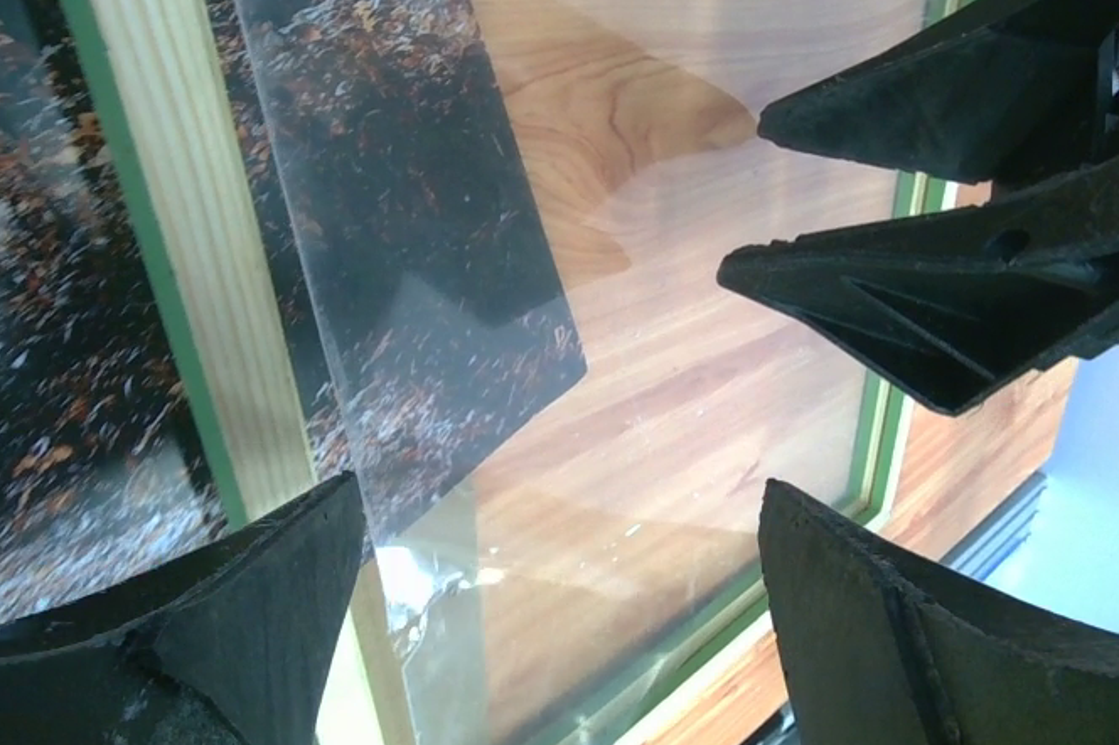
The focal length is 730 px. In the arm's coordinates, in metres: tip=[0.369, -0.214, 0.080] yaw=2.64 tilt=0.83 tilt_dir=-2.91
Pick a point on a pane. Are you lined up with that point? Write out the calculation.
Pane: at (530, 171)
Where the gripper would land if lowered vertically: (410, 407)
Gap right in the picture ≈ 0.043 m
Gap up in the picture ≈ 0.059 m
Picture right, in the arm's axes = (cos(yaw), sin(yaw)) = (cos(2.64), sin(2.64)) = (-0.877, 0.481)
Picture up, in the arm's axes = (-sin(yaw), cos(yaw)) = (-0.481, -0.877)
Move = gap right * picture right + gap up * picture up = 0.043 * (-0.877, 0.481) + 0.059 * (-0.481, -0.877) = (-0.066, -0.031) m
Goal = tip + move = (0.369, -0.214) + (-0.066, -0.031) = (0.303, -0.245) m
Distance to move = sqrt((-0.066)^2 + (-0.031)^2) = 0.073 m
Lined up (within 0.02 m)? 0.073 >= 0.02, so no
